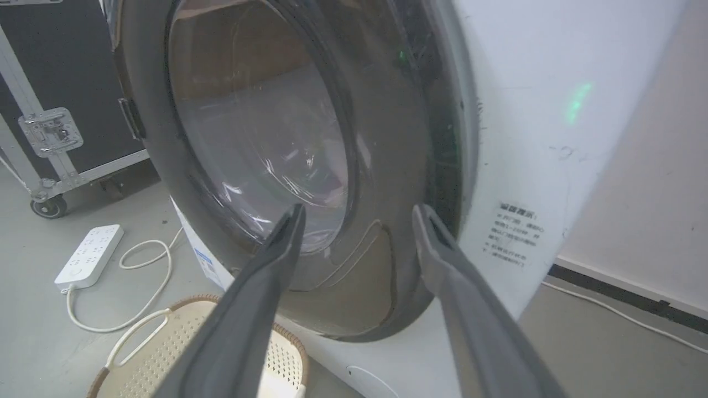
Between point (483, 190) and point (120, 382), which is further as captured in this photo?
point (120, 382)

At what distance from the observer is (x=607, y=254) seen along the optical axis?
2.060 feet

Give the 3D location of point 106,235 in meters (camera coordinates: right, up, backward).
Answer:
(-0.784, -0.122, -0.836)

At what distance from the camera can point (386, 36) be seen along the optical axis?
0.13 metres

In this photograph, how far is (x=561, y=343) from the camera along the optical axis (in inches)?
23.02

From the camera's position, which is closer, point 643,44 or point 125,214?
point 643,44

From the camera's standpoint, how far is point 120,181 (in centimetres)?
106.1

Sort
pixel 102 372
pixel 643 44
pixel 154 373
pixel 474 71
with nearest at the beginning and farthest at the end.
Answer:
pixel 643 44 → pixel 474 71 → pixel 102 372 → pixel 154 373

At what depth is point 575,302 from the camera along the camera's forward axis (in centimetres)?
66.9

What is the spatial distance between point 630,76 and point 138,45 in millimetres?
457

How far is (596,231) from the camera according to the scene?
61.9cm

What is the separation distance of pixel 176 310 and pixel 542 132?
60.0cm

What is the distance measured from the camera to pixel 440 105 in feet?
0.42

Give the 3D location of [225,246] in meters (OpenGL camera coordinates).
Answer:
(-0.191, -0.075, -0.409)

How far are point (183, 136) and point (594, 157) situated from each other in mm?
456

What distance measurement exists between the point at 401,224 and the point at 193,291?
0.72 m

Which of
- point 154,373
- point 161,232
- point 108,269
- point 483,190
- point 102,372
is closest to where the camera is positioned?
point 483,190

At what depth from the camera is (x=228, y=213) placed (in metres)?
0.42

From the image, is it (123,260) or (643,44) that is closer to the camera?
(643,44)

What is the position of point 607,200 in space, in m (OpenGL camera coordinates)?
(0.568, -0.007, -0.580)

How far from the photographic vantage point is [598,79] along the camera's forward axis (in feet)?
0.41

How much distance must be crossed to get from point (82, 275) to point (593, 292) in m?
1.36

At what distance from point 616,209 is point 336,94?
73.2 centimetres
